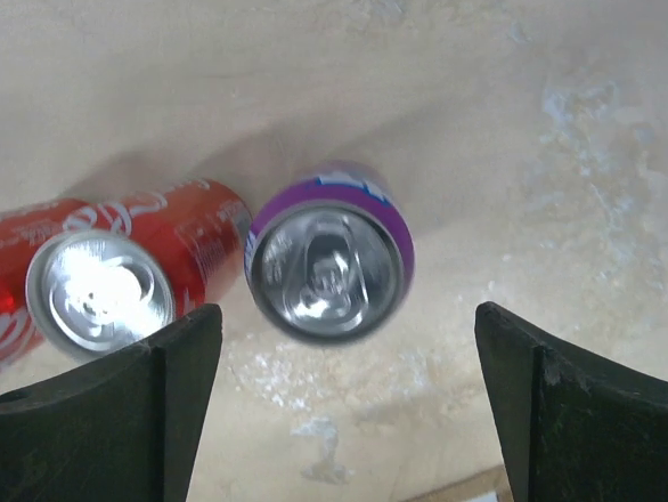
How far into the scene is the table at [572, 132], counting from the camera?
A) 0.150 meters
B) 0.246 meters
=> B)
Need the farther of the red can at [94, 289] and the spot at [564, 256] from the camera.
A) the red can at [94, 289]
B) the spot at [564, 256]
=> B)
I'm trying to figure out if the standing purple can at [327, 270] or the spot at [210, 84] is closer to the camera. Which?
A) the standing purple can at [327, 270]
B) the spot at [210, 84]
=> A)
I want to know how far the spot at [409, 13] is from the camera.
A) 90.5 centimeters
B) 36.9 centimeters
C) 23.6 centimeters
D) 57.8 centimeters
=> C)
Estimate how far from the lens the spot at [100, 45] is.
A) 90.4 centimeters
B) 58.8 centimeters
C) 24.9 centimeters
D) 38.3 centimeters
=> C)
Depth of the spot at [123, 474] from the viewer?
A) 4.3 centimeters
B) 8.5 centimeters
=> B)
